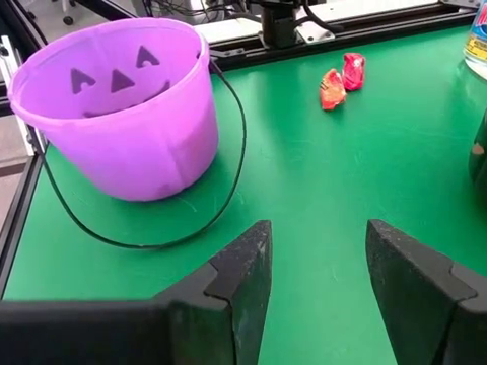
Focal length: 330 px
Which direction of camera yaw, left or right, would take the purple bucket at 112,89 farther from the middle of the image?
right
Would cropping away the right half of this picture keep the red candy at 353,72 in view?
no
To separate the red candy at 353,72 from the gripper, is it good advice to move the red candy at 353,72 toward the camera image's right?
yes
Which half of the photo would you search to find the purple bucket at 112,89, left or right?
left
